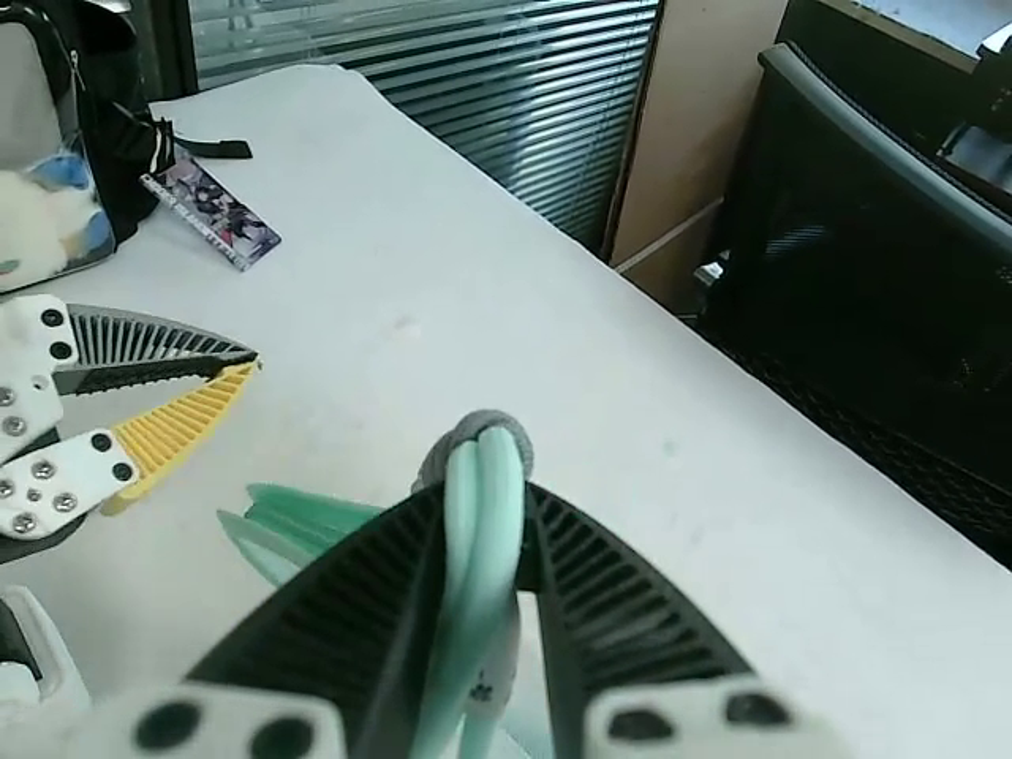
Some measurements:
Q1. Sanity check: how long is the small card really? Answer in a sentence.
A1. I'd say 9.5 centimetres.

